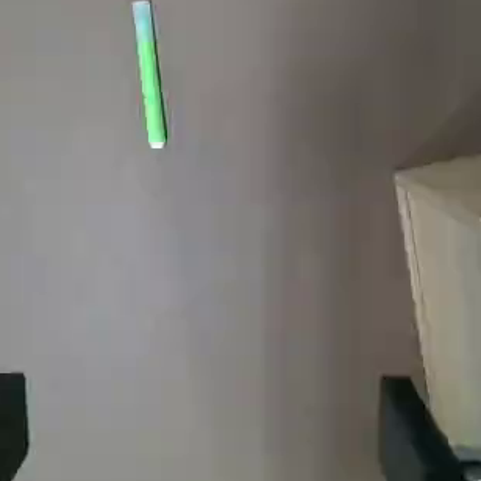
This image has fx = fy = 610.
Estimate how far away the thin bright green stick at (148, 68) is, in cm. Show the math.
Physical size ≈ 13.4 cm
Opposite edges: (141, 0), (158, 147)
Size in the image = √((158 - 141)² + (147 - 0)²) = 148 px
Distance = focal length × physical size / size in the image = 610 × 13.4 / 148 = 55.2 cm
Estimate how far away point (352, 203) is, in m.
0.57
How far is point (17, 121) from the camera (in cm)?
56.0
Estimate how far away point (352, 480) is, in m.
0.62
